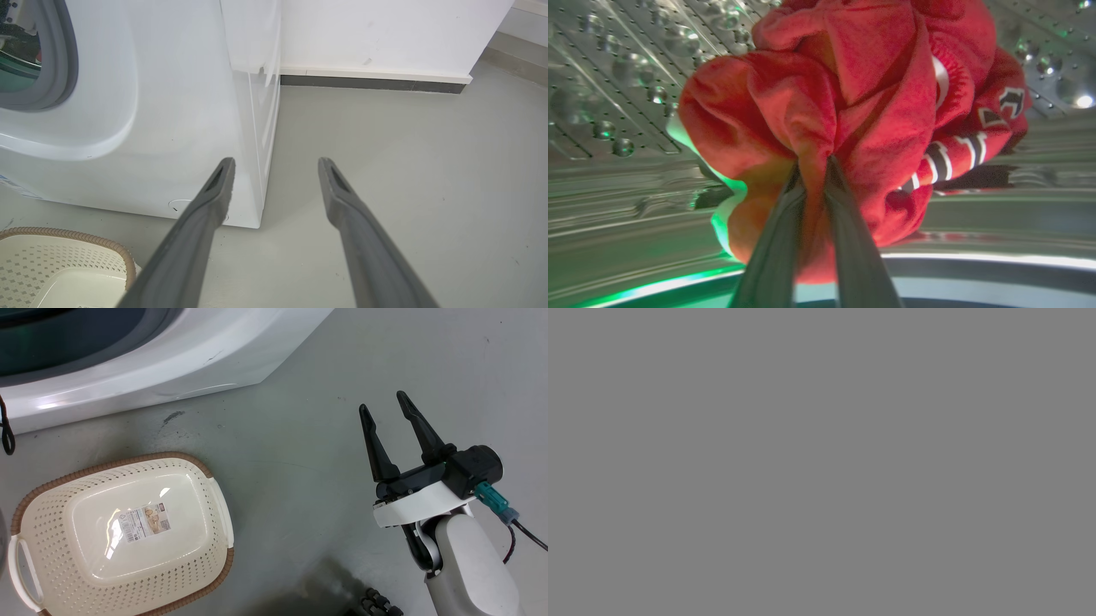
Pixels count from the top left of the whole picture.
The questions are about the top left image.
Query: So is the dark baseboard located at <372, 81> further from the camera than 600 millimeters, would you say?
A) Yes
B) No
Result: A)
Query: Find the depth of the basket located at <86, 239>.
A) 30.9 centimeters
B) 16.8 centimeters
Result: A)
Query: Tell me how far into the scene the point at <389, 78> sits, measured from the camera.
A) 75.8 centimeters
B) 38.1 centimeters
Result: A)
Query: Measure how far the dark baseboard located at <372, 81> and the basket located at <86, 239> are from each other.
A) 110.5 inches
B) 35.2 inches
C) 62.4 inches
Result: B)
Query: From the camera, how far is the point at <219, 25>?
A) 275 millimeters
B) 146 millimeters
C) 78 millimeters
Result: B)
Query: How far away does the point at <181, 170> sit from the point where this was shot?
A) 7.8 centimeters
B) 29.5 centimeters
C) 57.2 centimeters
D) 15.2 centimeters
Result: B)
